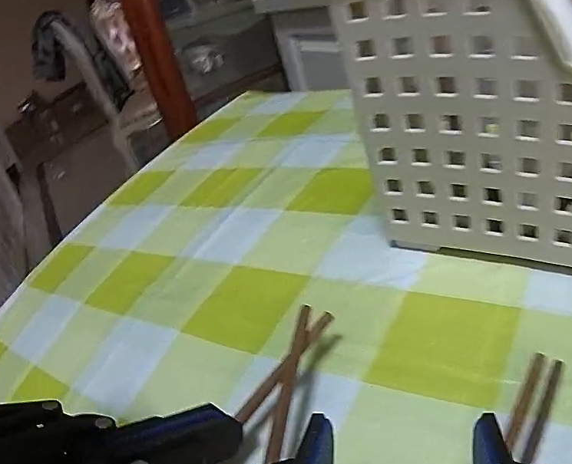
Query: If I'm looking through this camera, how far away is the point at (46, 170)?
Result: Roughly 156.4 in.
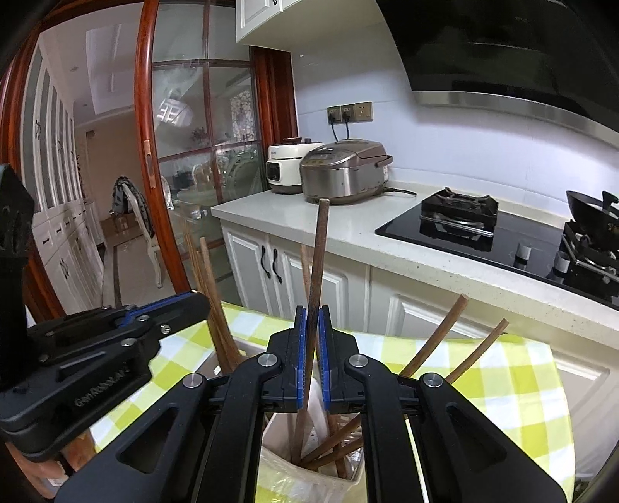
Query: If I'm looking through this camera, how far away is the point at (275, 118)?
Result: Roughly 47.9 in.
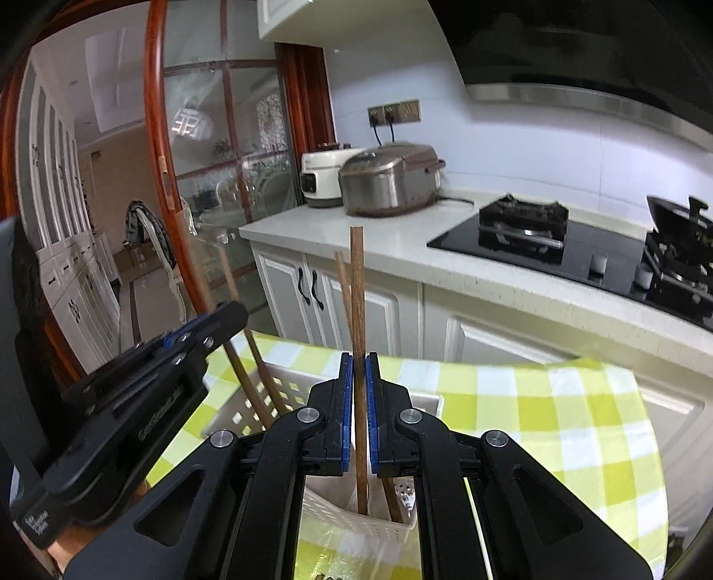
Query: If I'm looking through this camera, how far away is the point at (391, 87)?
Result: Roughly 35.1 in.
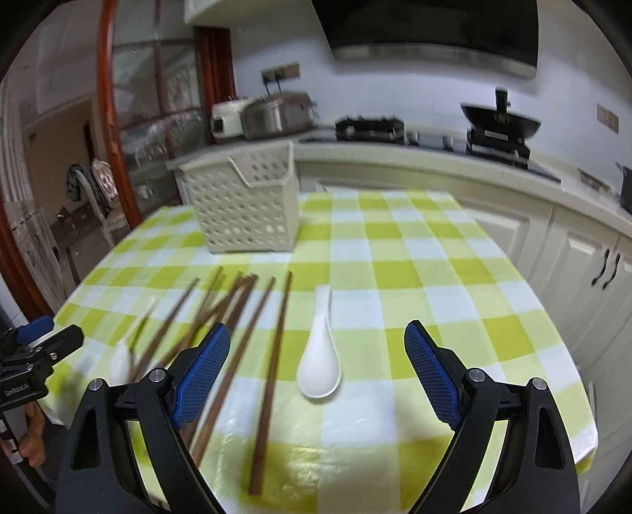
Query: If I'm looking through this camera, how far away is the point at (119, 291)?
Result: Roughly 12.1 in.
